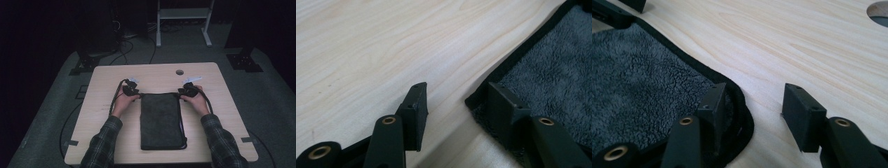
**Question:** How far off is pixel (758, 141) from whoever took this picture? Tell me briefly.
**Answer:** Around 10.1 cm.

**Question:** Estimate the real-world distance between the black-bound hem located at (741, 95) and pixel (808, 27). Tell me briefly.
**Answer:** They're about 10.6 cm apart.

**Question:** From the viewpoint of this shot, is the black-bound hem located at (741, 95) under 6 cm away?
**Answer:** no

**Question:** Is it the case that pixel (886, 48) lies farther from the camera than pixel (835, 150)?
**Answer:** yes

